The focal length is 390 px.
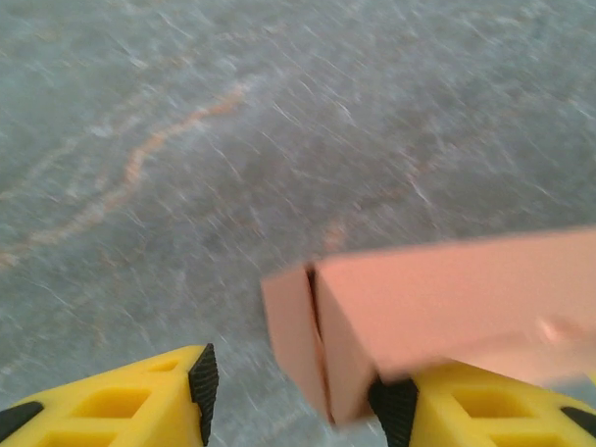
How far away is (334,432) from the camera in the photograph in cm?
18.3

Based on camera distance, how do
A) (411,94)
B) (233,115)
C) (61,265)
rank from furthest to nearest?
(411,94)
(233,115)
(61,265)

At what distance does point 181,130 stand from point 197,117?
1.2 centimetres

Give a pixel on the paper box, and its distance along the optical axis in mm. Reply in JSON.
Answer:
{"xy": [456, 299], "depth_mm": 87}

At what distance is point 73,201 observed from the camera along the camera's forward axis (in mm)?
193

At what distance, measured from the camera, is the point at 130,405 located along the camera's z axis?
0.234 feet

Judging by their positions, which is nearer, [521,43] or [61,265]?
[61,265]

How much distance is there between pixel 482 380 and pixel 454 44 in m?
0.26

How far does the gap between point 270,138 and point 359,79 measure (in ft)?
0.24

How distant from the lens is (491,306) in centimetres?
8.7

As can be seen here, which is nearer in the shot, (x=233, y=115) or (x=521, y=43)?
(x=233, y=115)

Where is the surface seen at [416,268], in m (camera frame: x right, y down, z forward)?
(0.029, 0.011, 0.094)

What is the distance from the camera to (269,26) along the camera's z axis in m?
0.25

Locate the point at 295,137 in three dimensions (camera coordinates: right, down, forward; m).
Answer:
(-0.001, -0.050, 0.225)

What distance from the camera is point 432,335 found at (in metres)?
0.08

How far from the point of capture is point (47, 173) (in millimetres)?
195

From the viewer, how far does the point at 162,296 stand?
0.19 m
